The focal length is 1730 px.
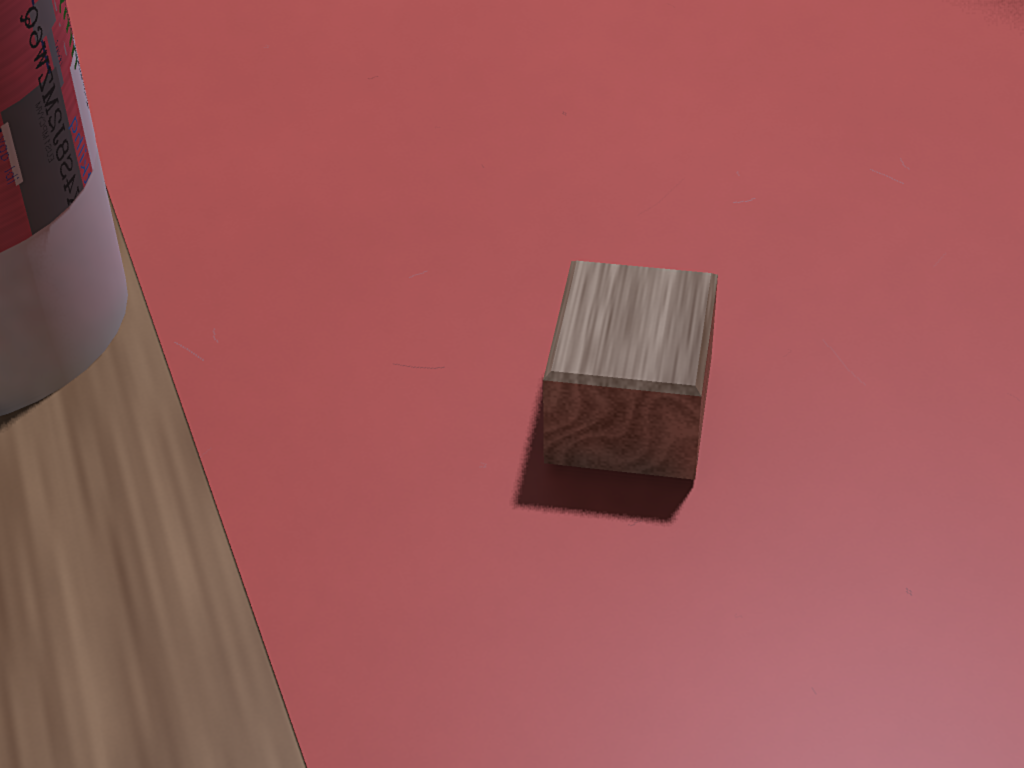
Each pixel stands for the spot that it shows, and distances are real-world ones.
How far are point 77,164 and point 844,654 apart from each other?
0.597ft

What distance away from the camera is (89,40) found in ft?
1.573

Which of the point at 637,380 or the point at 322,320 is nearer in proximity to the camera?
the point at 637,380

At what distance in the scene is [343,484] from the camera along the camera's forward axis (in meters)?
0.351

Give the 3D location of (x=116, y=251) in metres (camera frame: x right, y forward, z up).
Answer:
(-0.088, 0.387, 0.030)

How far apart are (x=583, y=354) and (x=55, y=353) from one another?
11.5 cm

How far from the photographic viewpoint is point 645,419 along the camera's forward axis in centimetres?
33.9

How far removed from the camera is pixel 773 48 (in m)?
0.470

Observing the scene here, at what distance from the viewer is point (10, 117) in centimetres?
33.2

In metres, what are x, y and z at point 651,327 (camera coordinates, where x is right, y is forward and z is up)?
(0.028, 0.346, 0.011)

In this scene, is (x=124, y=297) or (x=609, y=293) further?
(x=124, y=297)

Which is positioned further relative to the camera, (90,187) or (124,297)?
(124,297)

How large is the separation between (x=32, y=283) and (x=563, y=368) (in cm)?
11.1

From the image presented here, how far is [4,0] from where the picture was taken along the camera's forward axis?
1.049ft

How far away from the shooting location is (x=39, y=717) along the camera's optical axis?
12.20 inches

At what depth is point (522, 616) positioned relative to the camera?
32.4 cm

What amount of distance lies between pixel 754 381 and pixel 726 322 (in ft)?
0.066
